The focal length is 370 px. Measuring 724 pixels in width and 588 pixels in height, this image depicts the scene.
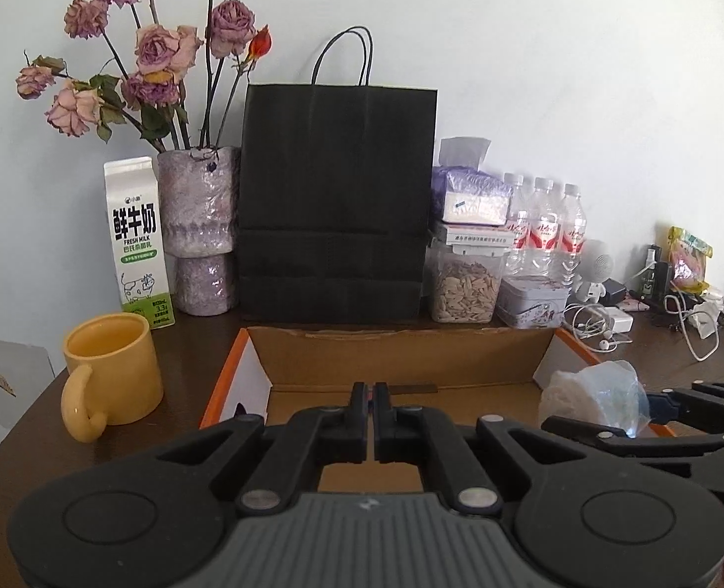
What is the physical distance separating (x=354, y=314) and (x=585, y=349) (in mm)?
309

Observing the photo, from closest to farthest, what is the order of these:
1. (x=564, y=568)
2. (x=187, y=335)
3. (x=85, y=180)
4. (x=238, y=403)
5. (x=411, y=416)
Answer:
1. (x=564, y=568)
2. (x=411, y=416)
3. (x=238, y=403)
4. (x=187, y=335)
5. (x=85, y=180)

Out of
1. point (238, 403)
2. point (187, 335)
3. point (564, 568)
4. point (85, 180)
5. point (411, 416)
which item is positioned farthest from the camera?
point (85, 180)

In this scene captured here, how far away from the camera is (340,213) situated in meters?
0.475

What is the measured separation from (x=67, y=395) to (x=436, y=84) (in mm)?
619

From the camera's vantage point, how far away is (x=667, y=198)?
23.76 inches

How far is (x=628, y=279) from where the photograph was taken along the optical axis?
2.174 feet

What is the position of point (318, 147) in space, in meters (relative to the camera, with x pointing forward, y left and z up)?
(0.449, 0.057, 0.189)

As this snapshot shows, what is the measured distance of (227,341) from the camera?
45.1cm

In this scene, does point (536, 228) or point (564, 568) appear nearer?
point (564, 568)

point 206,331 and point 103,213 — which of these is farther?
point 103,213

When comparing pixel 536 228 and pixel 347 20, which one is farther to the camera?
pixel 536 228

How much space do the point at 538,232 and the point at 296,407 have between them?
0.475 m

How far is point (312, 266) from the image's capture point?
496 millimetres

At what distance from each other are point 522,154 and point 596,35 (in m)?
0.327

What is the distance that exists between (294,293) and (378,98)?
285 mm

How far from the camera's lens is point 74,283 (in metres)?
0.581

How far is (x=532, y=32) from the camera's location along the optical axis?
480 mm

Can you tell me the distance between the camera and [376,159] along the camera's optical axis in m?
0.453

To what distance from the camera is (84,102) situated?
0.297 metres

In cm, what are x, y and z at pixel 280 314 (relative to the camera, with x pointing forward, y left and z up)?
(51.7, 11.6, -2.9)

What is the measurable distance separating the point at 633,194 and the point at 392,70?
54.3 centimetres

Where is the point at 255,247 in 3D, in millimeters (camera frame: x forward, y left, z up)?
(484, 144, 63)
